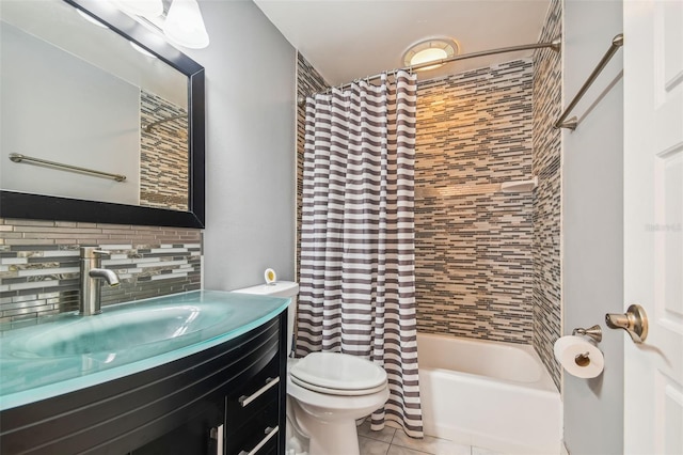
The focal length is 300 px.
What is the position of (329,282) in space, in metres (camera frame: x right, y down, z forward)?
(-0.08, 0.34, 1.89)

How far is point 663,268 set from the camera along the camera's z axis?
0.57 meters

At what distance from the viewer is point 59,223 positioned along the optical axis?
0.91 m

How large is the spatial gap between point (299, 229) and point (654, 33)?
180cm

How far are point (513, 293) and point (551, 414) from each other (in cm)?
86

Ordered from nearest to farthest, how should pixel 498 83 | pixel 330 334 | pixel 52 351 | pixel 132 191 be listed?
1. pixel 52 351
2. pixel 132 191
3. pixel 330 334
4. pixel 498 83

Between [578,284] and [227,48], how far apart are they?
1.96m

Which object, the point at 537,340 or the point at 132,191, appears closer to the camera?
the point at 132,191

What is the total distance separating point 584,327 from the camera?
1211 millimetres

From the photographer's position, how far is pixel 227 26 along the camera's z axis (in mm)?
1533

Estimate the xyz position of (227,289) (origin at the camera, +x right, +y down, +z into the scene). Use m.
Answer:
(-0.57, 0.31, 1.50)

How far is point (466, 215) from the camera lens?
7.66 feet

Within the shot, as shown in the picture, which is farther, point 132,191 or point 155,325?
point 132,191

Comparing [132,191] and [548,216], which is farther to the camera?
[548,216]

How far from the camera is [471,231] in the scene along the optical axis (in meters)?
2.32

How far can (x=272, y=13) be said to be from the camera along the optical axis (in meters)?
1.77

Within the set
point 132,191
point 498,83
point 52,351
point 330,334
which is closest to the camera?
point 52,351

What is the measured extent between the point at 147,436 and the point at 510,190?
227 cm

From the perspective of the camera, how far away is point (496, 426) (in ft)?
5.23

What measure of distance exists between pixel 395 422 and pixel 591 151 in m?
1.70

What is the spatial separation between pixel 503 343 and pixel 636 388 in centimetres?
171

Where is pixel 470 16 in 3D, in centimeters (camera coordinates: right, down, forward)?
(75, -123, 176)

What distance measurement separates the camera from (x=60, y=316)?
89 centimetres
